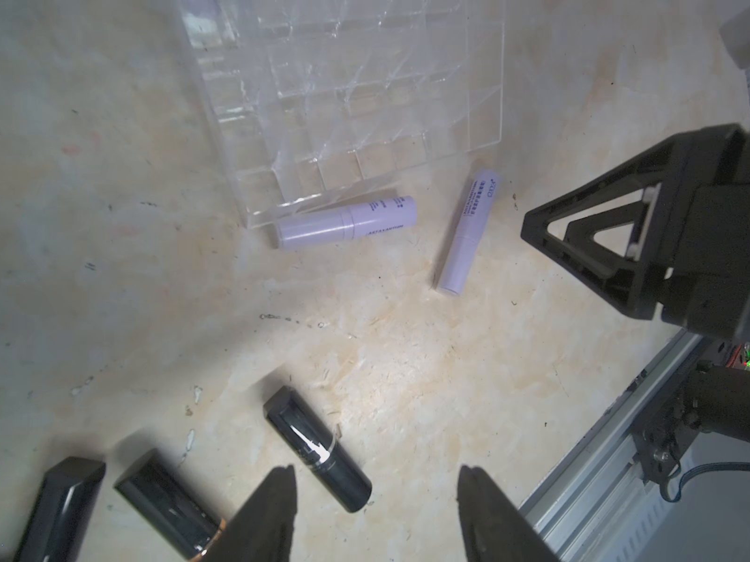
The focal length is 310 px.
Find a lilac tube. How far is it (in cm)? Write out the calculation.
Pixel: (474, 217)
Opposite edges: (447, 295), (491, 170)
Size in pixels = √((491 − 447)² + (295 − 170)²) = 133 px
True size ≈ 8.3 cm
Depth = focal length × true size / size in pixels = 310 × 8.3 / 133 = 19.3 cm
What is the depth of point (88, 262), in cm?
13.4
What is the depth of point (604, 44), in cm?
25.7
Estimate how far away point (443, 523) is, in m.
0.216
